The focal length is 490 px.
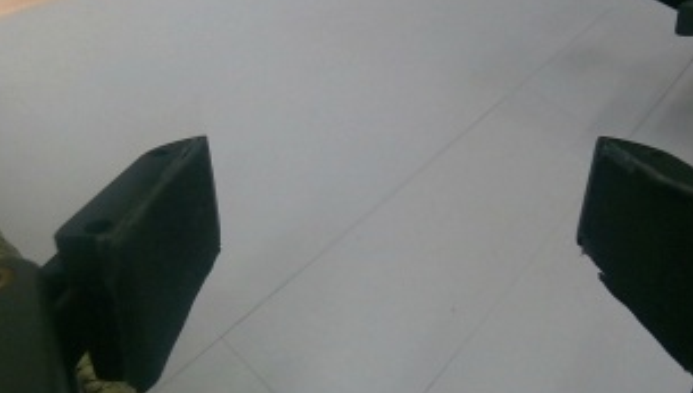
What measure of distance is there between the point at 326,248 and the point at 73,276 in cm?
21.9

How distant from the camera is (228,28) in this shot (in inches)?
15.67

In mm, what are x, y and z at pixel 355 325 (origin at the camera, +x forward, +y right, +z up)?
(261, 5, -69)

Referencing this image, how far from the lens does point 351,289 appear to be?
0.273 meters

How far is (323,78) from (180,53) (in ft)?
0.351

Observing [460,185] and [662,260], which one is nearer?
[662,260]

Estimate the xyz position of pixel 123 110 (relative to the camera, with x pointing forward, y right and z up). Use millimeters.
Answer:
(333, -146, 57)

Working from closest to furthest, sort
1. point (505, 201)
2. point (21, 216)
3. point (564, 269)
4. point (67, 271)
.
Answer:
point (67, 271) < point (21, 216) < point (564, 269) < point (505, 201)

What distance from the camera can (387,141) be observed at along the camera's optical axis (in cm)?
34.6

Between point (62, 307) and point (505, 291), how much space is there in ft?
0.840

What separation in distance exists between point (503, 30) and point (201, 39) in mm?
262

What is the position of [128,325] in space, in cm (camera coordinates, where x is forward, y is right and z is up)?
(7.4, -3.3, -1.9)

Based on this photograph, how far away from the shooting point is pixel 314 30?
411 mm

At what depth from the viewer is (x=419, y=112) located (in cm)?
36.8

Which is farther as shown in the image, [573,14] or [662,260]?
[573,14]

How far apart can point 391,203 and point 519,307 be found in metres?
0.099

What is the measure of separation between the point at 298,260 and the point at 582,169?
0.220 meters

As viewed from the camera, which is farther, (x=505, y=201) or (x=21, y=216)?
(x=505, y=201)

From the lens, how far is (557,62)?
0.427 m

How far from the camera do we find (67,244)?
7.0 centimetres

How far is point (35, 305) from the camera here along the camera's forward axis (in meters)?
0.064

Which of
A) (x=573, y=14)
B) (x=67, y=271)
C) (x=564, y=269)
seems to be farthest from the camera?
(x=573, y=14)

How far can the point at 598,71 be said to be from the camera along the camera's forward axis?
42.6 centimetres
